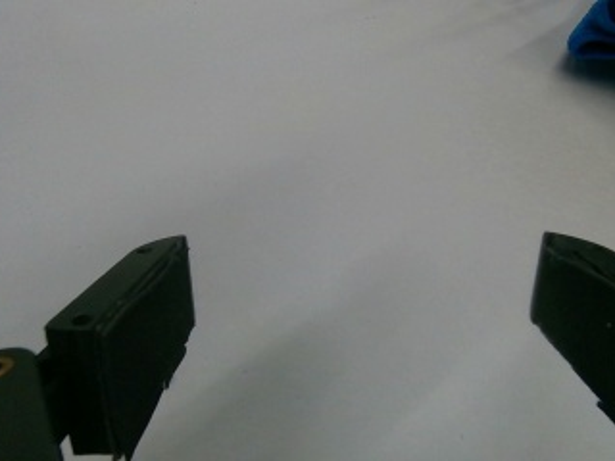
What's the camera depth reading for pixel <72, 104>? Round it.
~21 cm
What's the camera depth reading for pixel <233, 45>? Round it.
~25 cm
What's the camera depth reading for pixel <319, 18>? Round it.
~28 cm
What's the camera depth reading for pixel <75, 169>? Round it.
~18 cm
